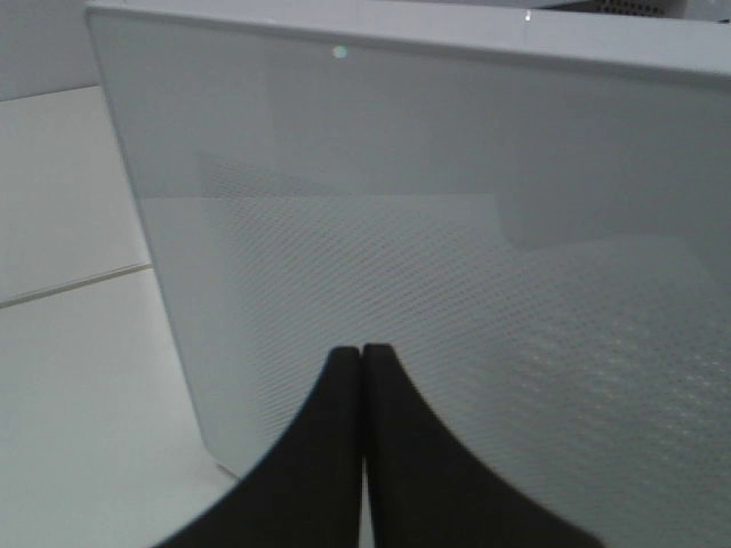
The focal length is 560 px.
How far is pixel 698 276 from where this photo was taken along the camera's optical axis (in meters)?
0.122

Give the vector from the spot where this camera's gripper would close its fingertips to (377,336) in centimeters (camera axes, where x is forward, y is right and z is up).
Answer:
(7.2, 0.5, 0.2)

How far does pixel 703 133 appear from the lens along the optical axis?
0.355ft

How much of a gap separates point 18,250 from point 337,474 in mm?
595

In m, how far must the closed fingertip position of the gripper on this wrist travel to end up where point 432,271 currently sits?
0.056

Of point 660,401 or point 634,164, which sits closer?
point 634,164

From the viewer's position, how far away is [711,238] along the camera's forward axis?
0.383ft

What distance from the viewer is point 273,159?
0.176 metres

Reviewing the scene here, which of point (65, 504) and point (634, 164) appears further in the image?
point (65, 504)

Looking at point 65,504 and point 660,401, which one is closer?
point 660,401

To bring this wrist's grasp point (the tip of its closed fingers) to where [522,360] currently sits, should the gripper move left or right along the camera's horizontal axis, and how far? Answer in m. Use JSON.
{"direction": "right", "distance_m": 0.046}

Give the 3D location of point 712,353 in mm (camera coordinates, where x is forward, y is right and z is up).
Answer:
(128, 78, -23)

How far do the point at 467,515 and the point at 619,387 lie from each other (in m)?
0.101

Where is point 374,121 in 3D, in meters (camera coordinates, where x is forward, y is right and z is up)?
(0.148, 0.003, 0.033)

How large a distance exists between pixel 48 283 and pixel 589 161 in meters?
0.517

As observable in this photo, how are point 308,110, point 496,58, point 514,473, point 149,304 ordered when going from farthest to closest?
point 149,304 > point 514,473 > point 308,110 > point 496,58

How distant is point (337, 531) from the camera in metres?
0.061

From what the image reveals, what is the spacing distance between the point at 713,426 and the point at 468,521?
0.106 meters

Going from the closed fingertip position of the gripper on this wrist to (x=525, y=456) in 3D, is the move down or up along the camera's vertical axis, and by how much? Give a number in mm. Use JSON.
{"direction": "down", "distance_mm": 34}

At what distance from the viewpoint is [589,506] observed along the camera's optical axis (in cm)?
17.5

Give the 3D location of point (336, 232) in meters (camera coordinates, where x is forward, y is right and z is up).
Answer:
(0.178, -0.009, 0.005)

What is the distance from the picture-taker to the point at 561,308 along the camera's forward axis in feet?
0.481

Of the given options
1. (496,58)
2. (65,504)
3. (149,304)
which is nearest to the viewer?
(496,58)

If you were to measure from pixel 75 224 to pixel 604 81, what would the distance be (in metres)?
0.601

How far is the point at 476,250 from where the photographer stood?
0.154 metres

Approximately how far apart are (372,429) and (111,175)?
2.272 feet

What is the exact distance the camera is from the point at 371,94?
14.4cm
